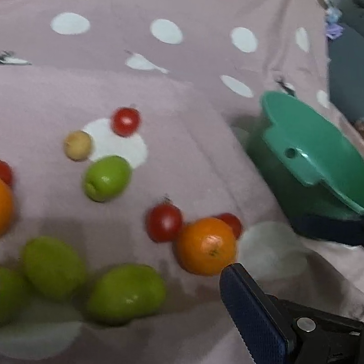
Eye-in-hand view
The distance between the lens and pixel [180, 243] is 0.20 m.
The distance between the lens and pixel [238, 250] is 0.24 m.
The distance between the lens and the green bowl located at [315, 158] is 0.40 m.
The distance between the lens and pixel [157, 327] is 0.14 m.
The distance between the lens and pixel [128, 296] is 0.15 m.
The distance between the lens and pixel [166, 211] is 0.21 m.
